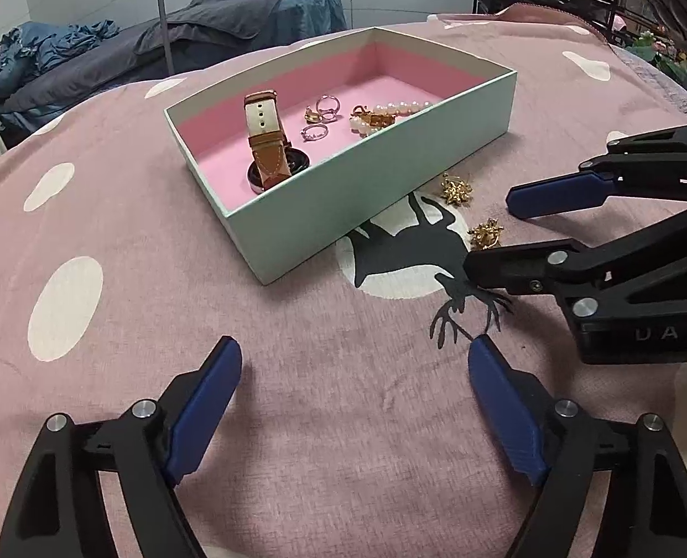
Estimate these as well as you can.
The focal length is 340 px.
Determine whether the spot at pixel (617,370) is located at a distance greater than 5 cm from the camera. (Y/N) Y
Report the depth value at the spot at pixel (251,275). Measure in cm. I'd say 16.0 cm.
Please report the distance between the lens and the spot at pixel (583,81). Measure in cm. Around 24.0 cm.
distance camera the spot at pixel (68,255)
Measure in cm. Its depth is about 17.4 cm.
